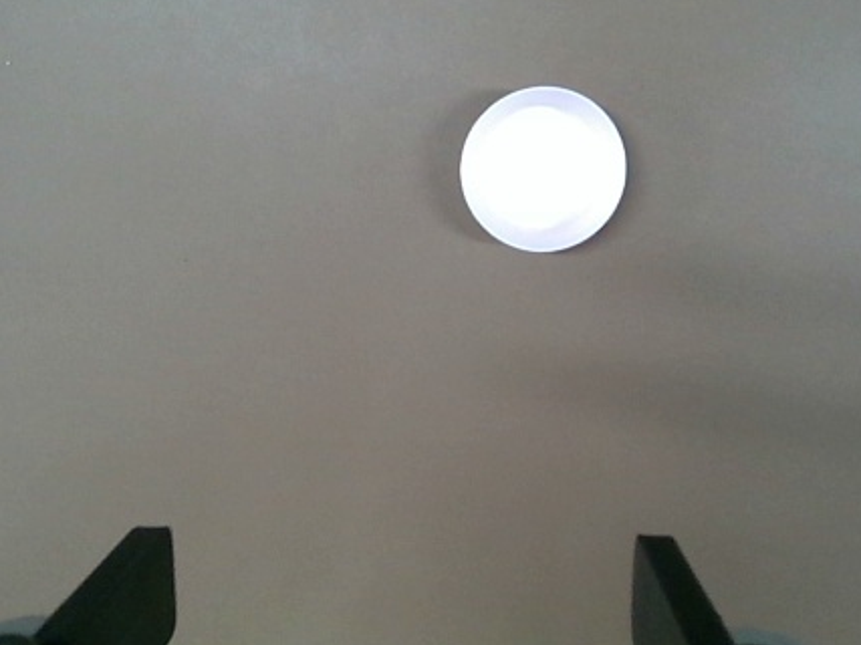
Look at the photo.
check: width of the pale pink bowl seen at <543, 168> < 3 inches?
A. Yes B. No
B.

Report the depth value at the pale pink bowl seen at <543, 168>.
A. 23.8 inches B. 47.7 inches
A.

